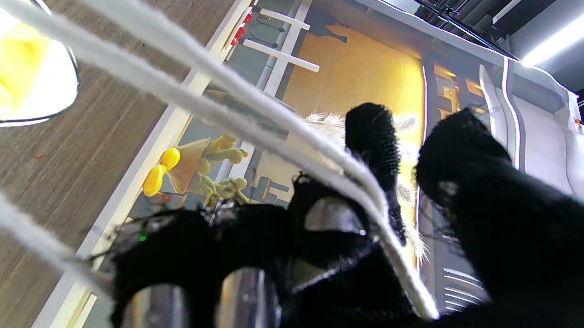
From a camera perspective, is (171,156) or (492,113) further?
(492,113)

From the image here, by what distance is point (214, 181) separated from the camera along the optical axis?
1.470 feet

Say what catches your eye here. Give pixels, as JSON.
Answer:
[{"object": "lace strands", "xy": [265, 104]}]

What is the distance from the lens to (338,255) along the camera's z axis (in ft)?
0.22

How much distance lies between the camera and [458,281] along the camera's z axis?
54.7cm

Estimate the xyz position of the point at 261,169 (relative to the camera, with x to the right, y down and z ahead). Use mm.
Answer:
(-56, 10, 491)

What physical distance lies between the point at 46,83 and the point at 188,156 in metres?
0.31

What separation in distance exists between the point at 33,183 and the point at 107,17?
0.563 feet

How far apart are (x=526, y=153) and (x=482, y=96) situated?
19.2 cm

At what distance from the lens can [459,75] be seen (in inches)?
30.91

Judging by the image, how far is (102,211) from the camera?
14.43 inches

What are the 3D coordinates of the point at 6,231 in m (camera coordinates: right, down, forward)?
(-0.249, 0.059, 0.219)

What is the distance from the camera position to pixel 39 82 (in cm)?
14.5

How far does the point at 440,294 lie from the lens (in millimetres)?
528

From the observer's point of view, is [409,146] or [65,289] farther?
[409,146]

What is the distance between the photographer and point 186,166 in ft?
1.46

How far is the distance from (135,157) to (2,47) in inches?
12.18

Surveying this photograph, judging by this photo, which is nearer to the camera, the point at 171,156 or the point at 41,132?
the point at 41,132
